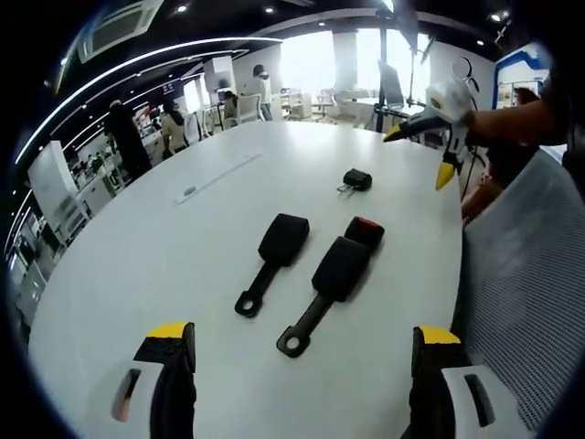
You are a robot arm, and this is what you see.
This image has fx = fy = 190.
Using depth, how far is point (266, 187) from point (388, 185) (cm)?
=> 26.8 cm
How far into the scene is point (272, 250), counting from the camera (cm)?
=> 25.6 cm
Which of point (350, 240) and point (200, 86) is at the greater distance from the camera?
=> point (200, 86)
